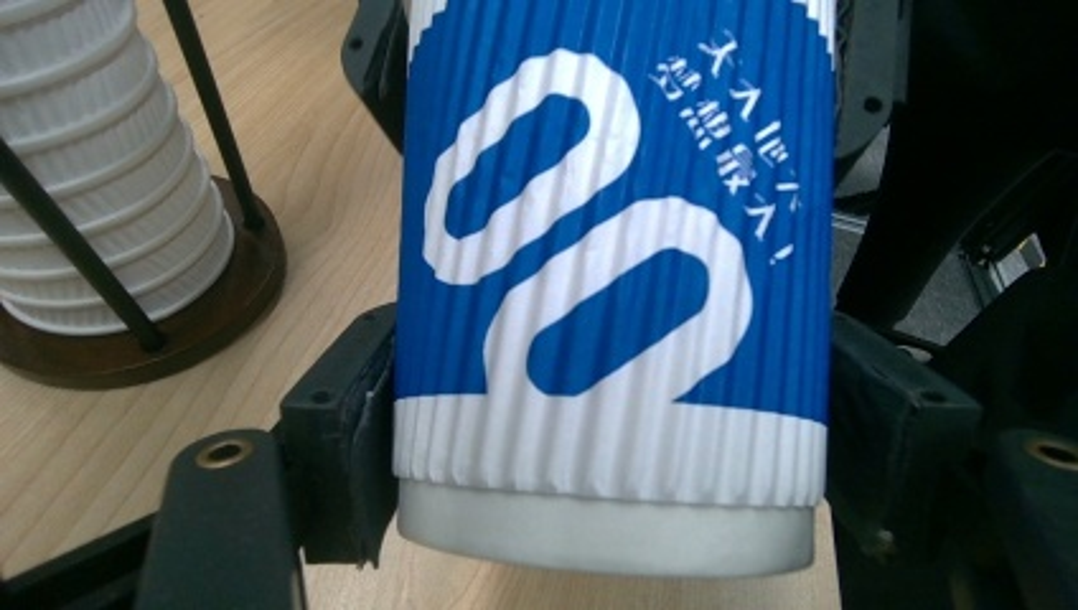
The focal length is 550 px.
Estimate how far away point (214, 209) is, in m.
0.205
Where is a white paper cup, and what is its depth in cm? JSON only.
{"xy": [616, 303], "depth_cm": 5.4}
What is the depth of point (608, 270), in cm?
5.4
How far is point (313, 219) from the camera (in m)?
0.253
